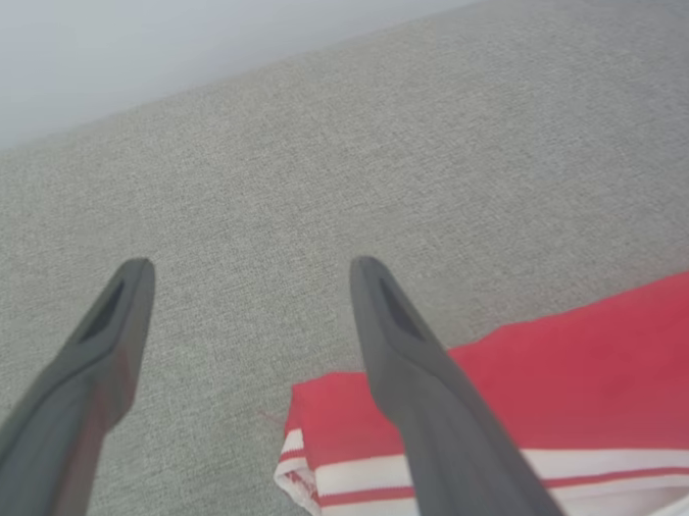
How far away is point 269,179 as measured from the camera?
0.307 meters

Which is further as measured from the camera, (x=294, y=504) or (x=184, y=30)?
(x=184, y=30)

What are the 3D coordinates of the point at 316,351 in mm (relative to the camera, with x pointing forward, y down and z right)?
(234, 43, -13)

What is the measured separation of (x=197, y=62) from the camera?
569 mm

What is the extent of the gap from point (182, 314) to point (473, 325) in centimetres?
14.1

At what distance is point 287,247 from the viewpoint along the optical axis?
27.2 cm

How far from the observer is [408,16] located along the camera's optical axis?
63.8cm

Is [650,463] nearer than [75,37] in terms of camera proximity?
Yes

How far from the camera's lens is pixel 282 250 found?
27.1 centimetres

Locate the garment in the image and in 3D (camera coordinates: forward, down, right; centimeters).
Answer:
(639, 376), at (22.0, 4.8, 11.8)

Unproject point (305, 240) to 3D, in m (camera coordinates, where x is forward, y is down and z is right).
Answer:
(0.274, -0.010, -0.021)

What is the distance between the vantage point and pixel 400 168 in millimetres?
305

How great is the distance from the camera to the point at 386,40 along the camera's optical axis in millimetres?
410

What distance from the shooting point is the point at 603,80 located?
0.349 meters

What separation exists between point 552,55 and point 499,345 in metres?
0.246

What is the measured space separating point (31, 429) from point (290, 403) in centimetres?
16.3

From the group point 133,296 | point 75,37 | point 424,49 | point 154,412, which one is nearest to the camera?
point 133,296

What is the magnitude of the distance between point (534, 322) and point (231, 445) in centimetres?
14.3
